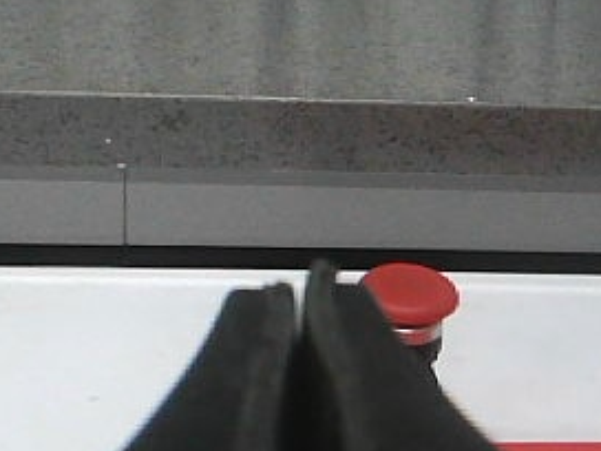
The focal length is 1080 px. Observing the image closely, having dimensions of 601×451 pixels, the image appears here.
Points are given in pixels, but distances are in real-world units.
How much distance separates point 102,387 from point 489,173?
228 mm

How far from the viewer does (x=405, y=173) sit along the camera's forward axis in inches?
22.45

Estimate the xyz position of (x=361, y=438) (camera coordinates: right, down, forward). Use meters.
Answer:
(0.005, 0.016, 0.085)

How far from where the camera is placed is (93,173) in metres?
0.56

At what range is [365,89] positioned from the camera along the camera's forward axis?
0.56m

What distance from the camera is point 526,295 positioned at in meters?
0.57

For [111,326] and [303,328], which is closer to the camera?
[303,328]

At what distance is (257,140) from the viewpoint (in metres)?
0.55

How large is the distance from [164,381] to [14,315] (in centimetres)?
9.3

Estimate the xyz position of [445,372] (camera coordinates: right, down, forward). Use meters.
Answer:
(0.066, 0.066, 0.504)

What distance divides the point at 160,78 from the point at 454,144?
0.516 ft

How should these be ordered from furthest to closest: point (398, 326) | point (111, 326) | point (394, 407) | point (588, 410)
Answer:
point (111, 326) > point (588, 410) > point (398, 326) > point (394, 407)

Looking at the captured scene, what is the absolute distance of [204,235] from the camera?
585mm

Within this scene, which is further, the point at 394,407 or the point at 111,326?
the point at 111,326

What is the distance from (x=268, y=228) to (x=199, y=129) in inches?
2.80

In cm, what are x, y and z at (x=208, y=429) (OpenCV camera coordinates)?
(-0.7, 1.6, 8.8)

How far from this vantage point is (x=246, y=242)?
589mm

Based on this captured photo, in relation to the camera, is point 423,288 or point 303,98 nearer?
point 423,288

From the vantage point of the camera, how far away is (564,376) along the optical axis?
0.51 m

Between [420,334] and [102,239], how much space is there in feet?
0.77

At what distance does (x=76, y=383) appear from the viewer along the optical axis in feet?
1.58

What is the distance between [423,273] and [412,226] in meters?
0.17

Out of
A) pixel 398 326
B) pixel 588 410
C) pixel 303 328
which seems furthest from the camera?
pixel 588 410
